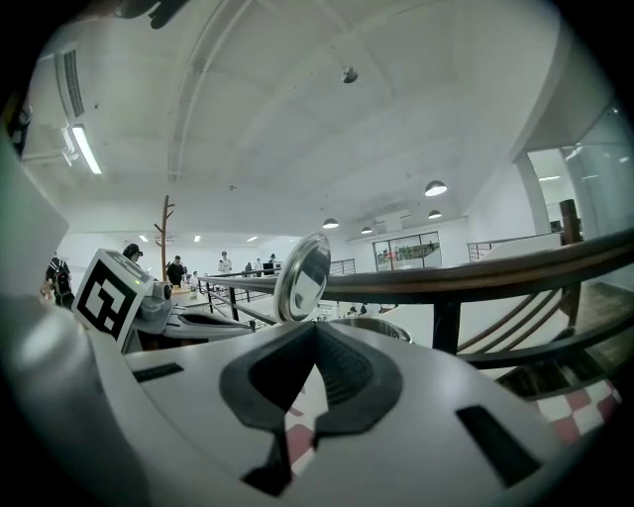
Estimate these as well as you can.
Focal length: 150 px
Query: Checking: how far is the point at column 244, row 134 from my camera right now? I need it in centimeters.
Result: 231.1cm.
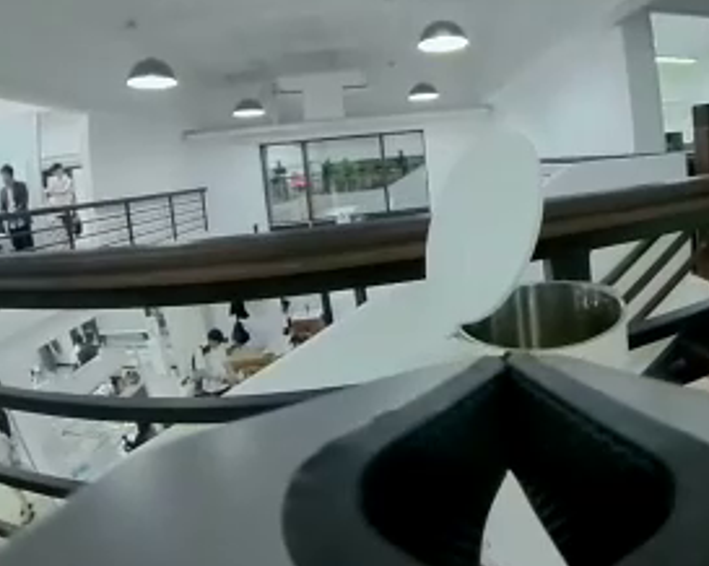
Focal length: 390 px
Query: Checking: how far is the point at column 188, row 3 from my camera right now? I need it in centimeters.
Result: 398.1cm.
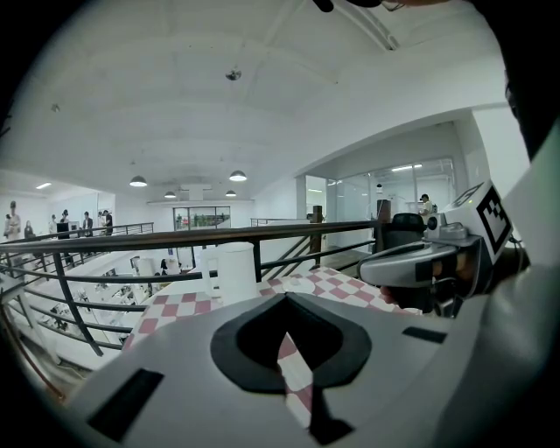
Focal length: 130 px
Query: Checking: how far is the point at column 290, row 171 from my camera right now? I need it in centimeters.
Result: 320.1cm.
